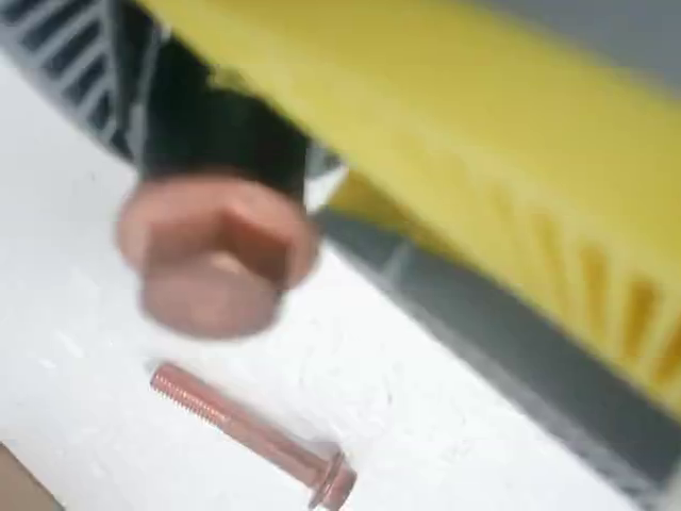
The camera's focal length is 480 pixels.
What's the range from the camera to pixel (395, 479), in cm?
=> 22.2 cm.
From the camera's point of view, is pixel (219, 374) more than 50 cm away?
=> Nope.
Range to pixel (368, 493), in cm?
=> 22.0 cm.
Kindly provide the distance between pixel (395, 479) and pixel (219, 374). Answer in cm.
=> 9.7 cm.
